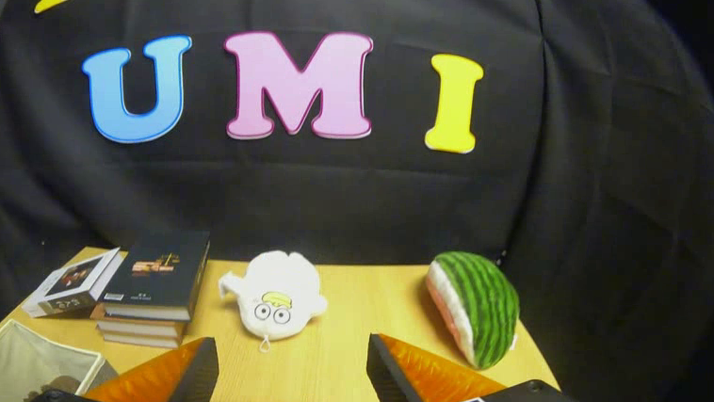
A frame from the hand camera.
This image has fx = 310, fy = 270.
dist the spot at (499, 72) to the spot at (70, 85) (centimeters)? 125.3
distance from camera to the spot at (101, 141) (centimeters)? 62.1
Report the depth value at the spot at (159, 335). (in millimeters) 399
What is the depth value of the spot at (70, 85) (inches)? 21.0
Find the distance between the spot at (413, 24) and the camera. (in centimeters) 69.3
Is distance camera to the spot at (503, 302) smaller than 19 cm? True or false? false
